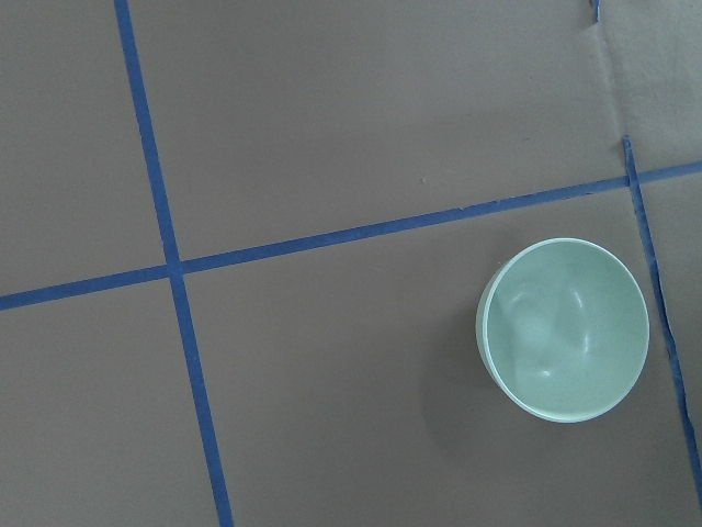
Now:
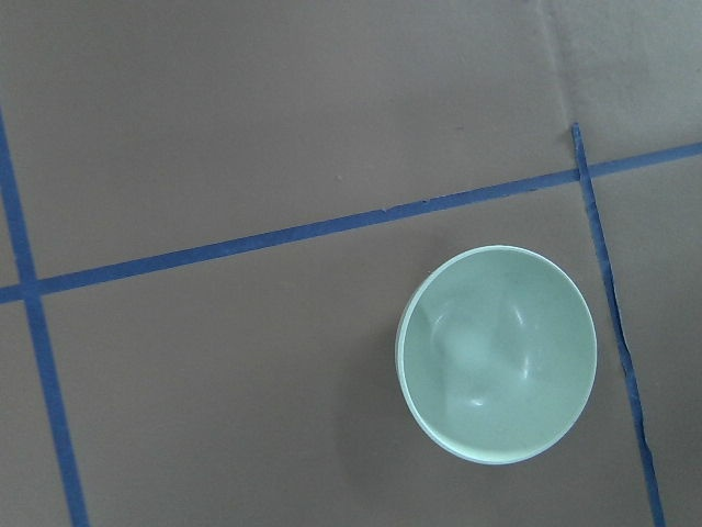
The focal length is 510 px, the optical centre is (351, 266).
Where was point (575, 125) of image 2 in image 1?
[626, 138]
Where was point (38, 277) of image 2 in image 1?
[181, 259]
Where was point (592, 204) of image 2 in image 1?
[641, 207]
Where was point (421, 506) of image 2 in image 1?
[492, 465]
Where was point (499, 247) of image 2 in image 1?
[566, 239]
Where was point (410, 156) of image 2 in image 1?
[485, 163]
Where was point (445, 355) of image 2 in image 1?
[514, 334]
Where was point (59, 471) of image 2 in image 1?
[195, 421]
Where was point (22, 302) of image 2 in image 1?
[168, 279]
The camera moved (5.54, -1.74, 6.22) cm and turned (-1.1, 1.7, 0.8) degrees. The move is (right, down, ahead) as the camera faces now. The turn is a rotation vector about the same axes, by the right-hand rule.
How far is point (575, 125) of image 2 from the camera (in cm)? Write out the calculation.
Same point in image 1: (626, 138)
Lens distortion: small
With the camera's turn undone = (626, 138) rotated by (1.1, -1.7, -0.8) degrees = (606, 126)
Parallax in x = 606 - 575 = 31 px
Pixels from centre = 606 - 351 = 255 px
Depth = (focal length * move right - pixels from centre * move ahead) / parallax = (510 * 5.54 - 255 * 6.22) / 31 = (2825.4 - 1586.1) / 31 = 1239.3 / 31 = 40.0 cm
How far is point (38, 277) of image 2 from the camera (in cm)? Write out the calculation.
Same point in image 1: (181, 259)
Lens distortion: small
With the camera's turn undone = (181, 259) rotated by (1.1, -1.7, -0.8) degrees = (164, 252)
Parallax in x = 164 - 38 = 126 px
Pixels from centre = 164 - 351 = -187 px
Depth = (focal length * move right - pixels from centre * move ahead) / parallax = (510 * 5.54 - (-187) * 6.22) / 126 = (2825.4 - (-1163.14)) / 126 = 3988.54 / 126 = 31.7 cm
